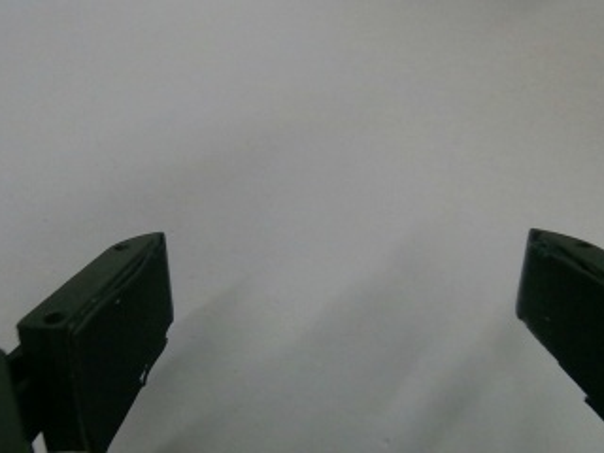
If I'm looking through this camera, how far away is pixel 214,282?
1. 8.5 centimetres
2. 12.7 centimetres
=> 2
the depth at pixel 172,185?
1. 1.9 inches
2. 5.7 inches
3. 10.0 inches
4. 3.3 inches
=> 2
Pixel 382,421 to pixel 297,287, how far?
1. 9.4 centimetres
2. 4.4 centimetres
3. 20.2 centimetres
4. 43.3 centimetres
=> 2
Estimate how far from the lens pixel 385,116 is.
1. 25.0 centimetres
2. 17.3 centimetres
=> 2
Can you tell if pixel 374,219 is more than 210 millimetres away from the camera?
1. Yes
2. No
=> 2
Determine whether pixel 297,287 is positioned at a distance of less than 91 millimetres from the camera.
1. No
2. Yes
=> 1
